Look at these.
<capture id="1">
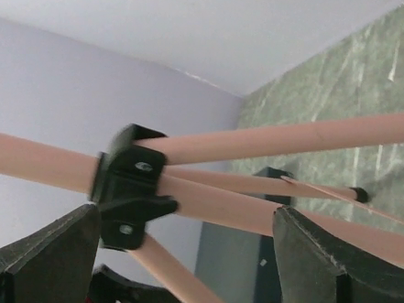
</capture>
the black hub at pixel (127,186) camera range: 18.1cm.
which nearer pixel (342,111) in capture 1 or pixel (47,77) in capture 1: Pixel (342,111) in capture 1.
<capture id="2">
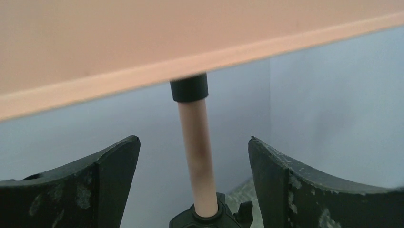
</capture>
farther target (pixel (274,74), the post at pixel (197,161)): Pixel (274,74).
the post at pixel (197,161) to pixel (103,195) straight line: 6.2cm.
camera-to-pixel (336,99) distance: 50.5cm.
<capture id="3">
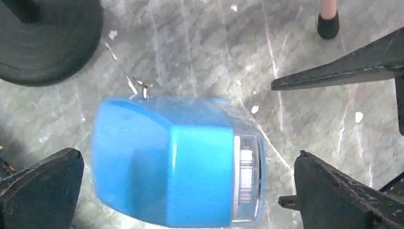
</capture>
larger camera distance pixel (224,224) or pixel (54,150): Pixel (54,150).
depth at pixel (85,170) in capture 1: 18.7cm.
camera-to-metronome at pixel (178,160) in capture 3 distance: 13.8cm.
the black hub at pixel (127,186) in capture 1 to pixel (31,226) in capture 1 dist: 72.4cm.
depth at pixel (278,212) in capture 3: 35.8cm.
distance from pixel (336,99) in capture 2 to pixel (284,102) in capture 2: 14.5cm.
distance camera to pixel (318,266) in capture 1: 9.1cm.
